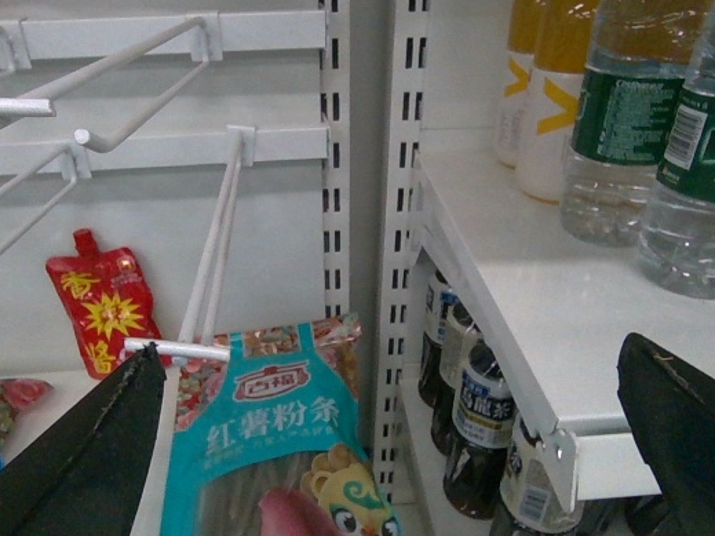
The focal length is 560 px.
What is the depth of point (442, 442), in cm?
58.3
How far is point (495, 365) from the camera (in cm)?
44.3
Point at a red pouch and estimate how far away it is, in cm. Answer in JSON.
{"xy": [102, 288], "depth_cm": 55.8}
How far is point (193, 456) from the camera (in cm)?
49.1
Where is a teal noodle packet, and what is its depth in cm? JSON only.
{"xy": [267, 418], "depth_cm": 50.0}
